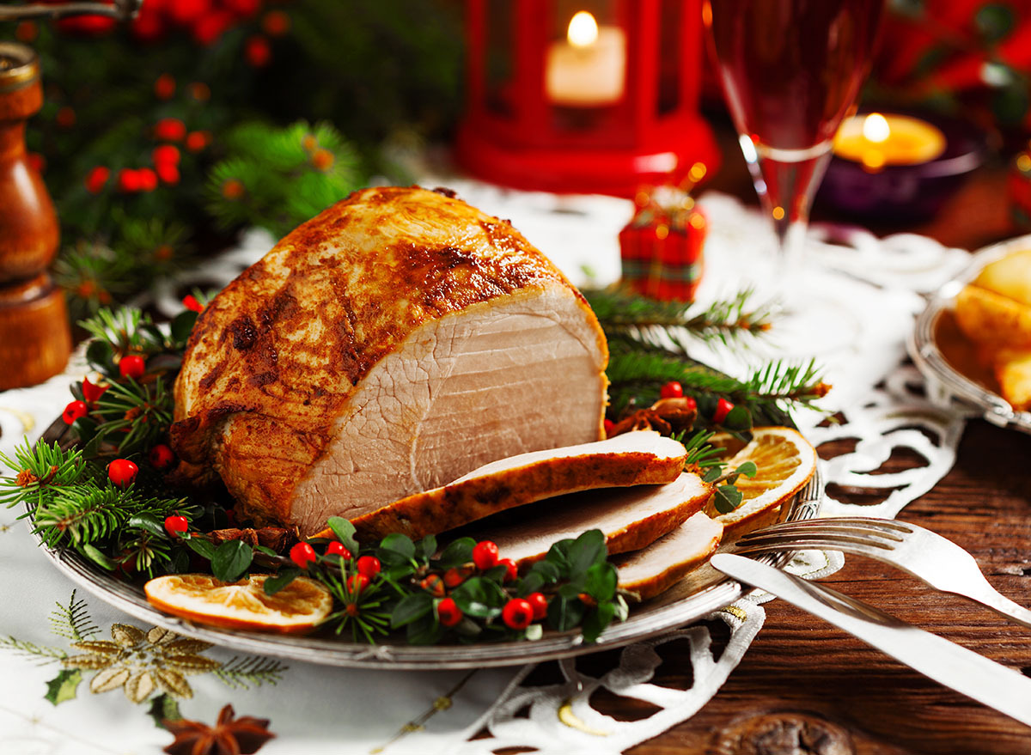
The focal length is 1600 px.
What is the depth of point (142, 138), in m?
1.019
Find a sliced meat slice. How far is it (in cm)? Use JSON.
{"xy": [530, 484], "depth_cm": 64.5}
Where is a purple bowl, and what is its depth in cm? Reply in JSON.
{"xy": [903, 179], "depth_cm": 104.5}
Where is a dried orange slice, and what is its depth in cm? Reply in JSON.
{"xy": [242, 601], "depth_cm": 60.5}
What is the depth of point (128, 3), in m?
0.791
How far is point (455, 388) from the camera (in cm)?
67.6
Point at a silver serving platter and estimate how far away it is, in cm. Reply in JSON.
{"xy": [445, 657], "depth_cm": 57.6}
